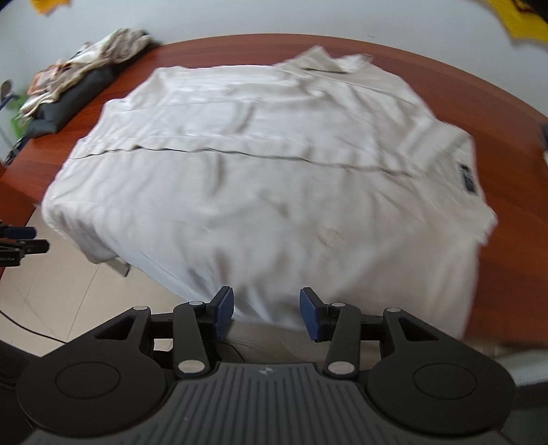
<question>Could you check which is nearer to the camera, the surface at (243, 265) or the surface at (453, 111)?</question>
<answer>The surface at (243, 265)</answer>
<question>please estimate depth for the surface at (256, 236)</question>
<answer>24.4 cm</answer>
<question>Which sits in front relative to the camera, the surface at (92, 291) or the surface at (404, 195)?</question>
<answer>The surface at (404, 195)</answer>
